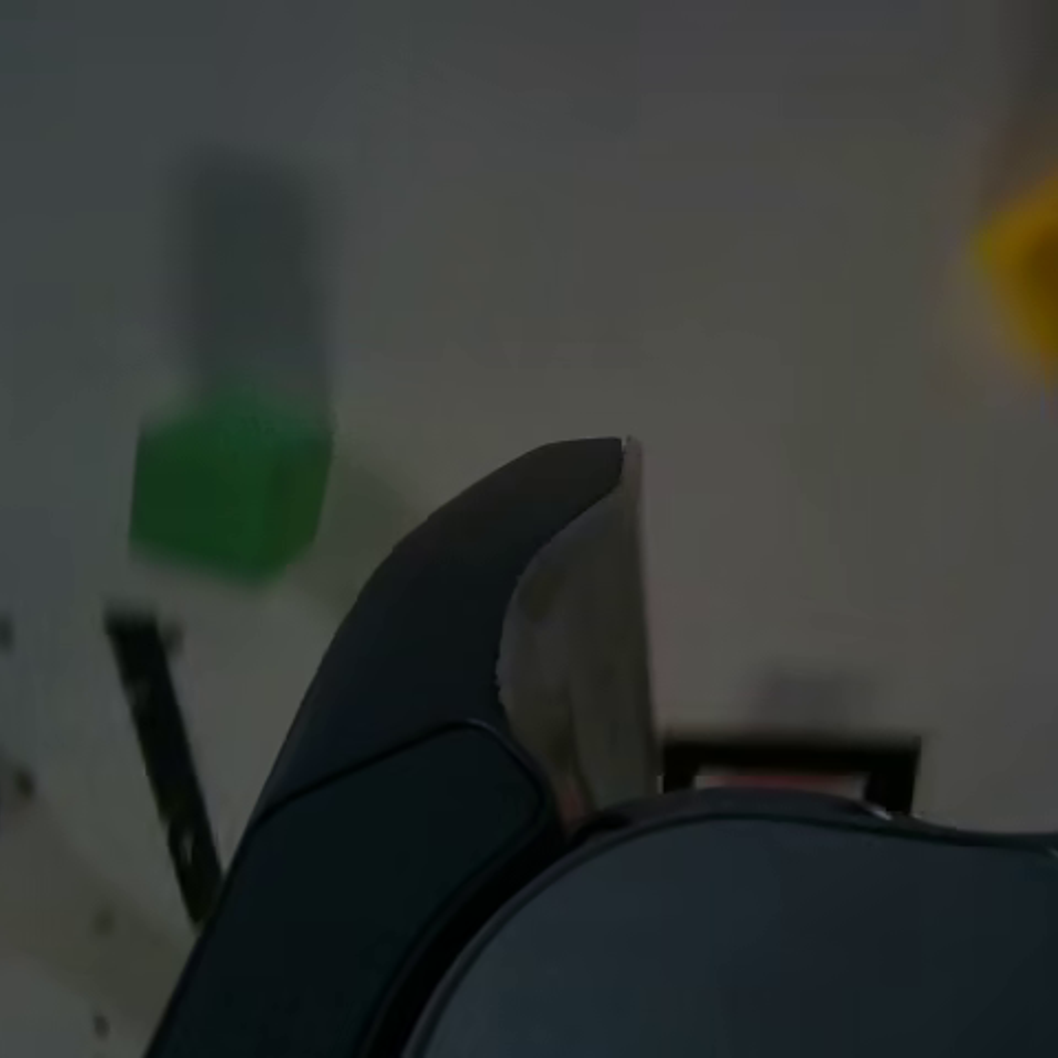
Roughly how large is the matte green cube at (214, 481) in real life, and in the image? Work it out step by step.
True size ≈ 5.3 cm
Opposite edges: (138, 464), (321, 505)
Size in the image = √((321 - 138)² + (505 - 464)²) = 188 px
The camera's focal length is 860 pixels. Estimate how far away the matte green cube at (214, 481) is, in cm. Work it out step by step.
Distance from the camera = focal length × true size / size in the image = 860 × 5.3 / 188 = 24.2 cm
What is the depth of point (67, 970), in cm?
37.2
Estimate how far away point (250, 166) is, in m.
0.242
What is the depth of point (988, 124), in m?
0.225
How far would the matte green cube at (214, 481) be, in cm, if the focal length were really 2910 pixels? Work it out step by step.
Distance from the camera = focal length × true size / size in the image = 2910 × 5.3 / 188 = 82.0 cm
